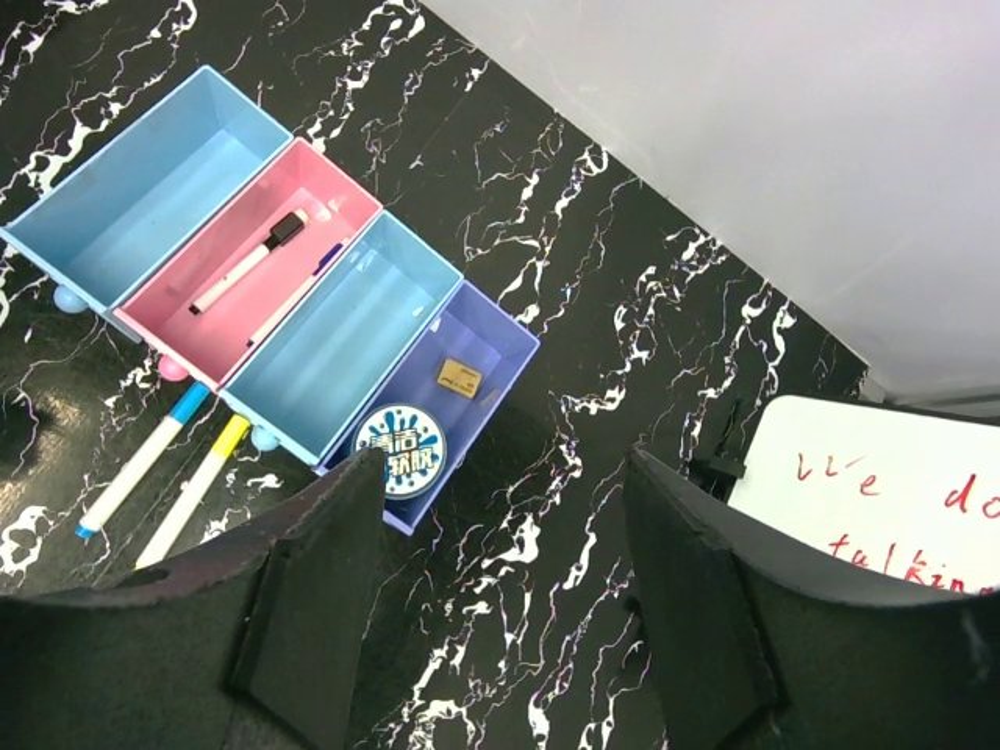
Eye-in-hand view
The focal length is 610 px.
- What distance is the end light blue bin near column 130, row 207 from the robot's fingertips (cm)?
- 41.8 cm
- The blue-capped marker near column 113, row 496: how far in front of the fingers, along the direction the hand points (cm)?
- 12.4 cm
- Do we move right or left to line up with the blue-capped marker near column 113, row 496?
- Left
